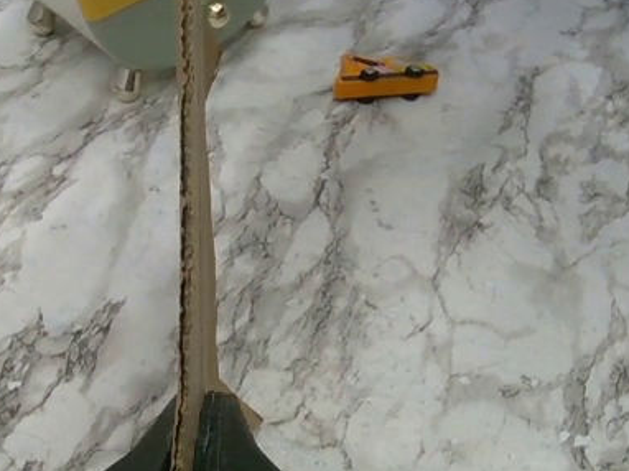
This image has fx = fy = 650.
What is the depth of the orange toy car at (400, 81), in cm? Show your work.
Physical span ≈ 8.5 cm
Edge pixels: (338, 76), (437, 84)
Span in the image = √((437 - 338)² + (84 - 76)²) = 99 px
Distance = focal length × physical span / span in the image = 650 × 8.5 / 99 = 55.8 cm
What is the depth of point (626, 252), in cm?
47.4
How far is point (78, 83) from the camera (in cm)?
56.0
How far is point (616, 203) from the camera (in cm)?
49.9
